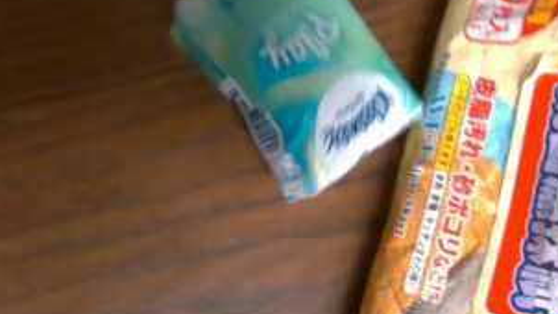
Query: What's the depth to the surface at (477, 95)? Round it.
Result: roughly 0.20 m
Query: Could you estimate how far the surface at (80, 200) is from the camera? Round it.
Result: roughly 0.21 m
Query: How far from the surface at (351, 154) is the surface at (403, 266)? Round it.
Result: roughly 0.04 m
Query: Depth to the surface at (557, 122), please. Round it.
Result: roughly 0.19 m
